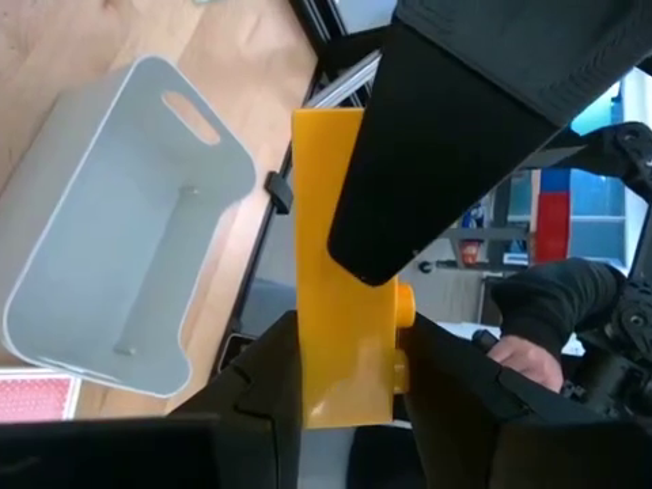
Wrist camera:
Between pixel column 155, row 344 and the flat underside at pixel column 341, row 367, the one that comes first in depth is the flat underside at pixel column 341, row 367.
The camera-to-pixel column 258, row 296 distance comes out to 51 cm.
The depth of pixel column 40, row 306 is 28 cm.
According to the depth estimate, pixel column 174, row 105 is 33 cm from the camera.
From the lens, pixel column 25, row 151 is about 27 cm away.
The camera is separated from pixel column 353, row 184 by 7 cm.
